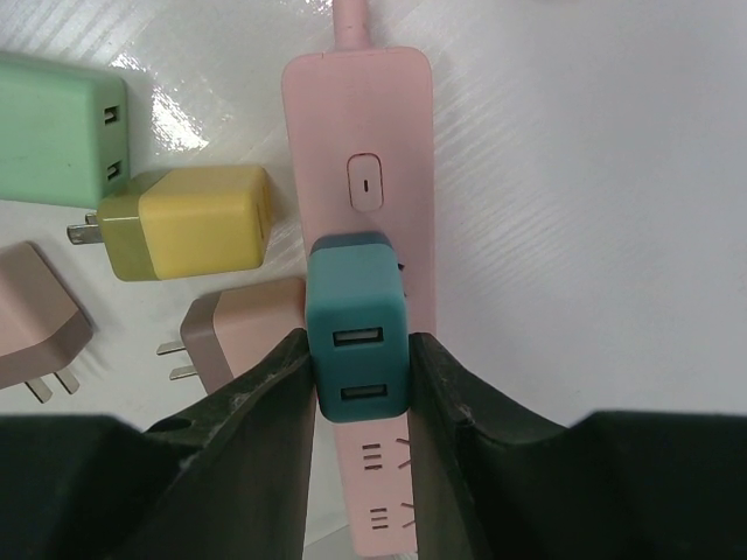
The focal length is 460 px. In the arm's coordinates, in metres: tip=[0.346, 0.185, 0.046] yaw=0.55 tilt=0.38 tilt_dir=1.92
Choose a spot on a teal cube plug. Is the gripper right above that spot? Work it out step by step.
Teal cube plug: pixel (356, 315)
Where the gripper would land: (362, 333)
Error right in the image ≈ -0.003 m
Error up in the image ≈ 0.025 m
Image right, in the arm's axes = (cos(yaw), sin(yaw)) = (cos(0.55), sin(0.55)) = (0.853, 0.523)
Image up, in the arm's axes = (-sin(yaw), cos(yaw)) = (-0.523, 0.853)
Move = error right · image right + error up · image up = -0.003 · (0.853, 0.523) + 0.025 · (-0.523, 0.853) = (-0.016, 0.020) m
Goal = tip + move = (0.346, 0.185) + (-0.016, 0.020) = (0.330, 0.205) m
Length of the move = √((-0.016)² + 0.020²) = 0.026 m
Lined up (within 0.02 m)? 0.026 ≥ 0.02, so no
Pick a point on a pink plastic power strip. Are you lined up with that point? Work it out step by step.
Pink plastic power strip: pixel (362, 128)
Where the gripper would land: (362, 333)
Error right in the image ≈ 0.002 m
Error up in the image ≈ 0.062 m
Image right, in the arm's axes = (cos(yaw), sin(yaw)) = (cos(0.55), sin(0.55)) = (0.853, 0.523)
Image up, in the arm's axes = (-sin(yaw), cos(yaw)) = (-0.523, 0.853)
Move = error right · image right + error up · image up = 0.002 · (0.853, 0.523) + 0.062 · (-0.523, 0.853) = (-0.031, 0.054) m
Goal = tip + move = (0.346, 0.185) + (-0.031, 0.054) = (0.315, 0.239) m
Length of the move = √((-0.031)² + 0.054²) = 0.062 m
Lined up (within 0.02 m)? 0.062 ≥ 0.02, so no
